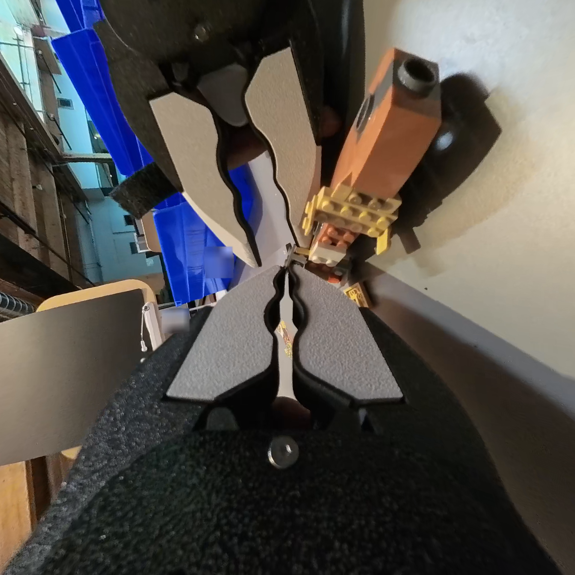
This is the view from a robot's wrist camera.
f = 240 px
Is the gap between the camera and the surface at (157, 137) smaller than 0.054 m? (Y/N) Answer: N
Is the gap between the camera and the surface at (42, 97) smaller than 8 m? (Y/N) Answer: Y
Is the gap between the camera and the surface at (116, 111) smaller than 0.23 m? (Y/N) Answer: N
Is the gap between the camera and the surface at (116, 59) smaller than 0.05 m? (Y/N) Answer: N
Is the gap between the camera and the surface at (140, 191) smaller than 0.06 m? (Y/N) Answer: N
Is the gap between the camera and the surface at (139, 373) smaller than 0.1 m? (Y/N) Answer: Y
